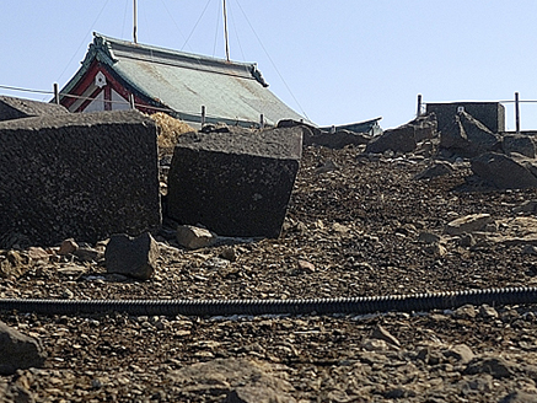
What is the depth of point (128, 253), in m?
5.492
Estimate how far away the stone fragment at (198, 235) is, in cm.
631.6
